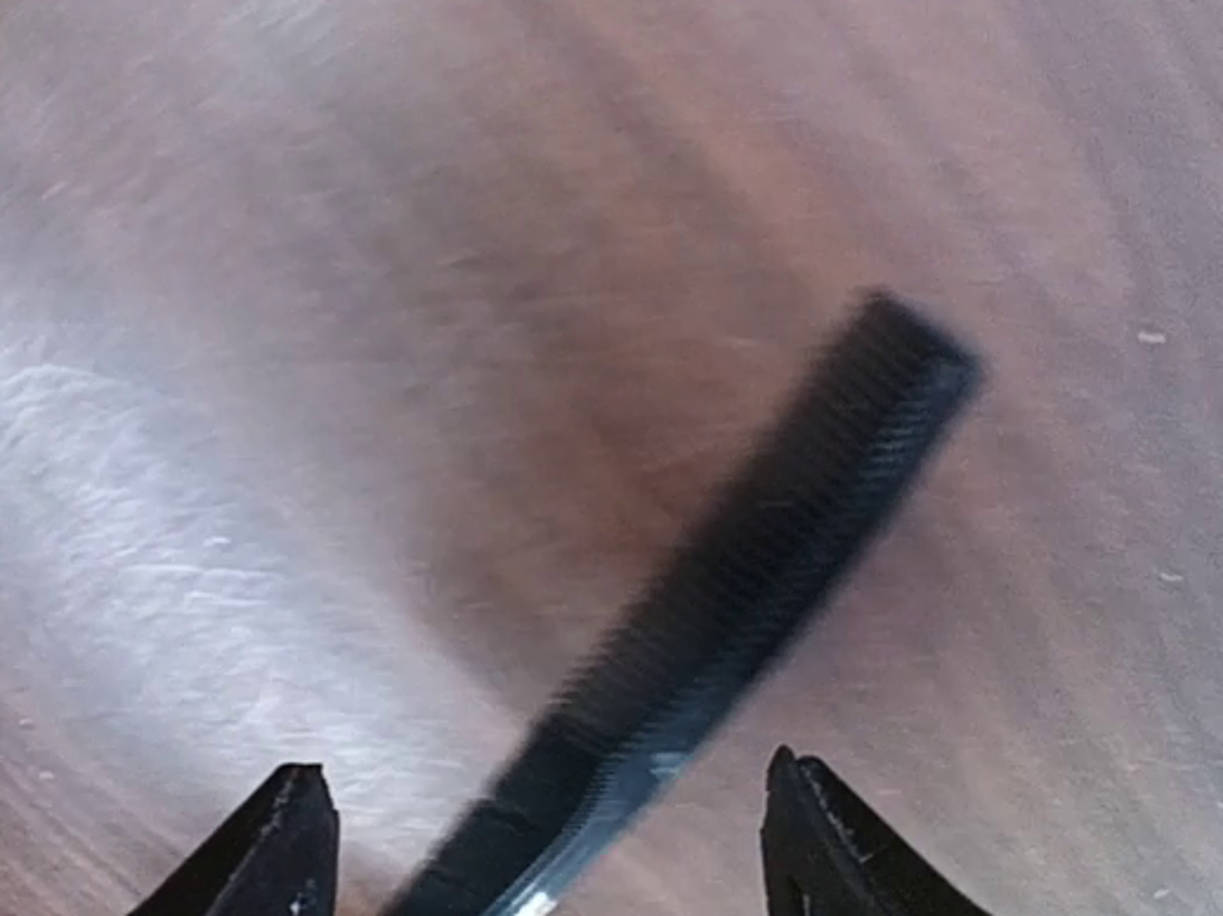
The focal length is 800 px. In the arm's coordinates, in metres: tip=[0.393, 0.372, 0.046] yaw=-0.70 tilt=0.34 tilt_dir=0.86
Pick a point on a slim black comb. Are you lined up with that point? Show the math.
Slim black comb: at (825, 478)
Spot straight below the gripper: (547, 701)
Gap right in the image ~ 0.044 m
Gap up in the image ~ 0.036 m
Image right, in the arm's axes = (cos(yaw), sin(yaw)) = (cos(-0.70), sin(-0.70)) = (0.765, -0.644)
Image up, in the arm's axes = (-sin(yaw), cos(yaw)) = (0.644, 0.765)
Move = gap right * image right + gap up * image up = 0.044 * (0.765, -0.644) + 0.036 * (0.644, 0.765) = (0.057, -0.001) m
Target = tip + move = (0.393, 0.372) + (0.057, -0.001) = (0.450, 0.371) m
Distance to move = sqrt(0.057**2 + (-0.001)**2) = 0.057 m
Lined up (within 0.02 m)? 0.057 >= 0.02, so no
